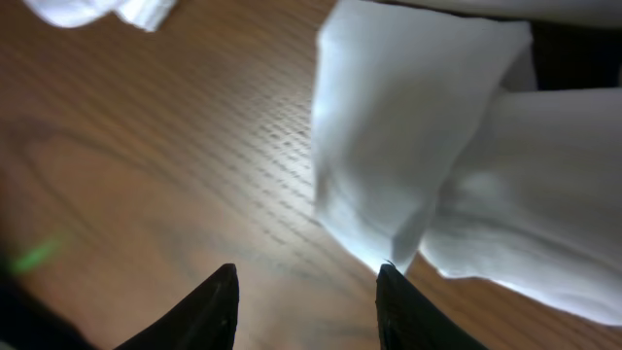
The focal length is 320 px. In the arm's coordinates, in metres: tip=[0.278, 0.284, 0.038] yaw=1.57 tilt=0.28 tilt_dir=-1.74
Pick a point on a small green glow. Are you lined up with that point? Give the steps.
Small green glow: at (35, 255)
Where the gripper would land: (339, 211)
Gap right in the picture: about -0.227 m
Gap up in the picture: about -0.075 m
Picture right, in the arm's axes = (cos(yaw), sin(yaw)) = (cos(1.57), sin(1.57)) = (0.001, 1.000)
Picture up, in the arm's axes = (-sin(yaw), cos(yaw)) = (-1.000, 0.001)
Move = gap right * picture right + gap up * picture up = -0.227 * (0.001, 1.000) + (-0.075) * (-1.000, 0.001) = (0.075, -0.227) m
Target = tip + move = (0.278, 0.284) + (0.075, -0.227) = (0.353, 0.057) m
Length of the move = sqrt(0.075^2 + (-0.227)^2) = 0.239 m
Lined up (within 0.02 m)? 0.239 >= 0.02, so no
